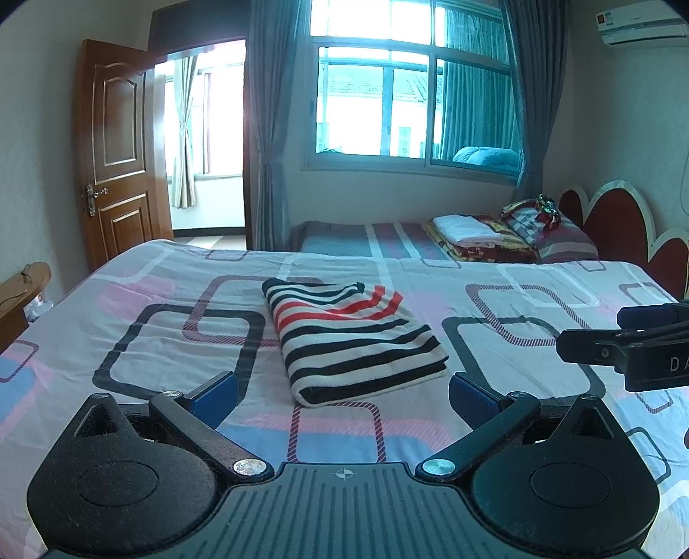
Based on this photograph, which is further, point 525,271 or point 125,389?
point 525,271

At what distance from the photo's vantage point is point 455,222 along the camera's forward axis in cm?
174.9

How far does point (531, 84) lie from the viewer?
161.6 centimetres

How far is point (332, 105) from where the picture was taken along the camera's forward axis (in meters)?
1.92

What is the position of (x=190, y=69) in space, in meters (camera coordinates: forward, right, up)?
(2.614, -1.737, 2.595)

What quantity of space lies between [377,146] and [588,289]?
70.80 inches

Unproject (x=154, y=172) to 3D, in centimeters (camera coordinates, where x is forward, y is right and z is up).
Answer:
(188.8, -137.1, 91.6)

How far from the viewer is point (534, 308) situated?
604 mm

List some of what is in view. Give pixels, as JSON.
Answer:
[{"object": "window", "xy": [413, 102]}]

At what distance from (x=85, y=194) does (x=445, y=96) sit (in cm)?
254.3

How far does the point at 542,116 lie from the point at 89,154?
9.632ft

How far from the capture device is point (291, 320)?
41.3 cm

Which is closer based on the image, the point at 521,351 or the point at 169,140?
the point at 521,351

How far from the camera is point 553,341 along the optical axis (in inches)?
19.65

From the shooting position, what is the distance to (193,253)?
0.75 m

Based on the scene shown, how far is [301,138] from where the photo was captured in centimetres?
189.3

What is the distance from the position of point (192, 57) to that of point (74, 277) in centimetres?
288.2
